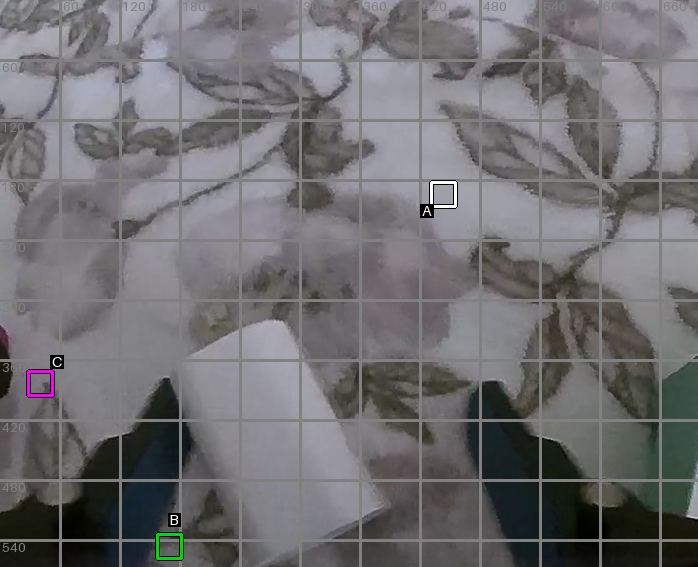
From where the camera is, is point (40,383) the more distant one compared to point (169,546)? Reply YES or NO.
YES

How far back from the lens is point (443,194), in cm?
Approximately 15.3 centimeters

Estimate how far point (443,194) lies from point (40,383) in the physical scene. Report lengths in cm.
Approximately 13.4 centimeters

